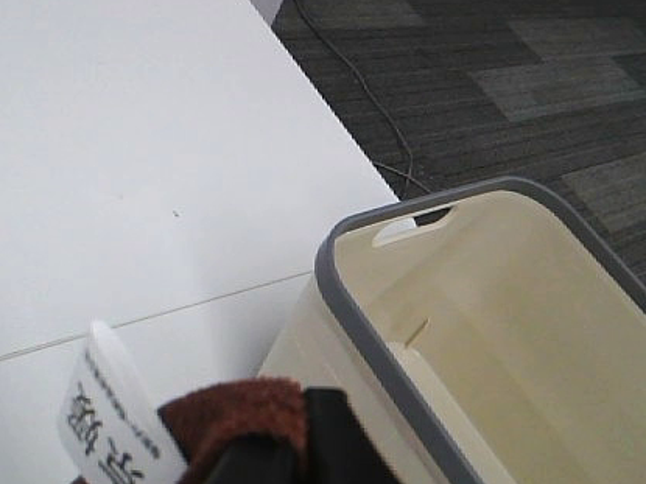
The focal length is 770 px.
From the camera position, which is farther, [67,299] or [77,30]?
[77,30]

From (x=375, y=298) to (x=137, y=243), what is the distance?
21.8cm

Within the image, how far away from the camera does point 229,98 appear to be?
871 mm

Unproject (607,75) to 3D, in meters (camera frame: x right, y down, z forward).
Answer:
(1.271, -0.744, 3.511)

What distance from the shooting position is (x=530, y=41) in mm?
3392

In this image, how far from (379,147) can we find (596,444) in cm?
185.0

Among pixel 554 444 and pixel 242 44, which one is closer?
pixel 554 444

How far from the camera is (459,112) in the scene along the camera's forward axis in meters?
2.751

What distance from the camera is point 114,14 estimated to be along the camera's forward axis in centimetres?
87.7

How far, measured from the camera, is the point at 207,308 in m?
0.665

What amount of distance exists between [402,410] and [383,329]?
0.898 ft

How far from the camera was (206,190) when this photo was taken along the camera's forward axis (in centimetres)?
75.8

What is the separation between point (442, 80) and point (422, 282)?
2.289 metres

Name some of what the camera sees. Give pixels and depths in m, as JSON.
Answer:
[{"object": "white tag", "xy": [109, 436], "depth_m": 0.124}]

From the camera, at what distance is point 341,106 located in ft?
8.083

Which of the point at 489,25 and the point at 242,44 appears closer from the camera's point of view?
the point at 242,44

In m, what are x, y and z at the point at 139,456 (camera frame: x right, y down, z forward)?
(-0.029, 0.033, 0.119)

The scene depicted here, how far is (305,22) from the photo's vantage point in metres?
2.707
